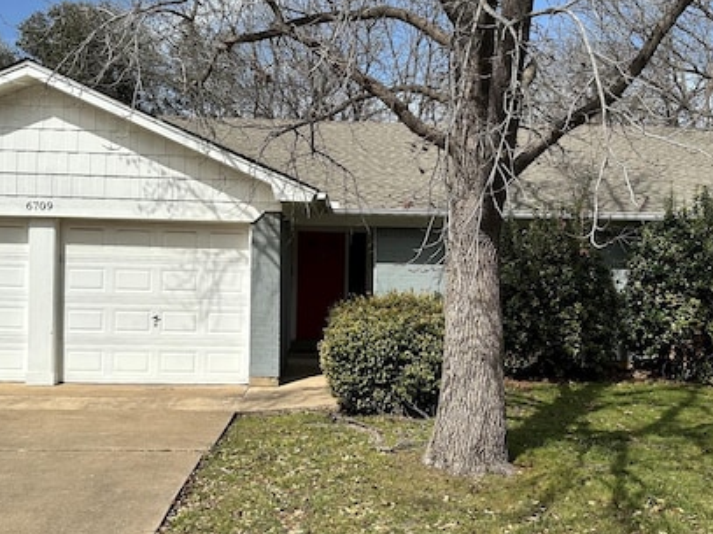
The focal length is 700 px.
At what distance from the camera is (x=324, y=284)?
14278 mm

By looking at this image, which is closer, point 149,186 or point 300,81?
point 300,81

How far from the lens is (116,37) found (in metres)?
6.88

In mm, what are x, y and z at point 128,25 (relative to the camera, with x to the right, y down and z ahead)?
(-2065, -2188, 6495)

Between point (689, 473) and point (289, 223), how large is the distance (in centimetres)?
719

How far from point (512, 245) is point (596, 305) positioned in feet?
5.08

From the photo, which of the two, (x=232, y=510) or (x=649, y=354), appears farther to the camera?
(x=649, y=354)

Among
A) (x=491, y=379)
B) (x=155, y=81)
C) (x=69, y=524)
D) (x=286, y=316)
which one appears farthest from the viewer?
(x=286, y=316)

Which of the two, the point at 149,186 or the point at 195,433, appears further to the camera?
the point at 149,186

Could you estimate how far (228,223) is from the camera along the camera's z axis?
10333 millimetres

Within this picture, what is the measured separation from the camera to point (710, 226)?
10400 millimetres

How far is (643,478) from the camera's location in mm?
5887

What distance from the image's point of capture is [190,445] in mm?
7032

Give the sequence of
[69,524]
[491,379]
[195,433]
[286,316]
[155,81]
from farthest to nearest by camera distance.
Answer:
[286,316]
[155,81]
[195,433]
[491,379]
[69,524]

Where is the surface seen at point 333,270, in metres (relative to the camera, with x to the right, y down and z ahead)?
(-0.46, 0.08, 14.18)

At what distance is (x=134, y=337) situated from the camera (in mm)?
10468

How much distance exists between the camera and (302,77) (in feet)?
24.0

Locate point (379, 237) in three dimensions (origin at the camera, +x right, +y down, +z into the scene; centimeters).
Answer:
(37, -48, 1141)

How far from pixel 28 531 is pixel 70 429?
9.86 feet

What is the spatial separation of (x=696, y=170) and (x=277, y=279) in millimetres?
8617

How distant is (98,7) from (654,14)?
188 inches

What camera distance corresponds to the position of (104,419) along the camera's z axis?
822 cm

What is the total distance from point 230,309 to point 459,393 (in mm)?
5355
